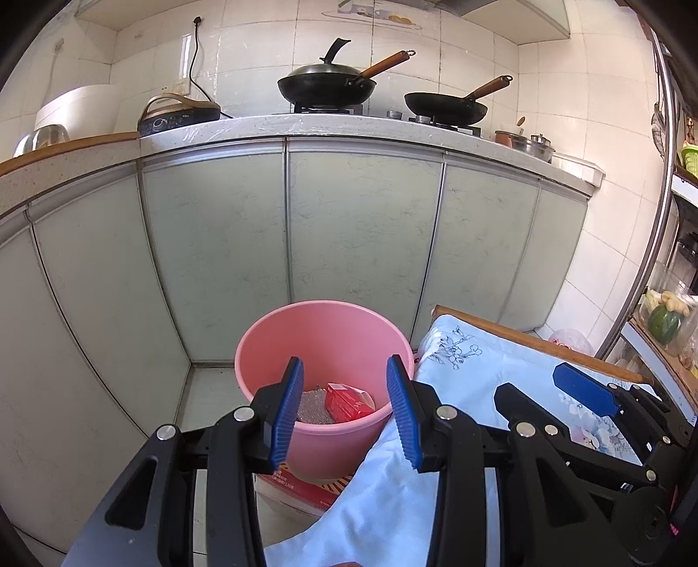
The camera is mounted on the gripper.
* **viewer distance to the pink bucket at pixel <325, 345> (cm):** 44.7
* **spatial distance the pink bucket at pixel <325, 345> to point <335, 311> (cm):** 6.6
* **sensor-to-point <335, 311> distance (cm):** 42.1
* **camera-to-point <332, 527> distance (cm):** 15.7
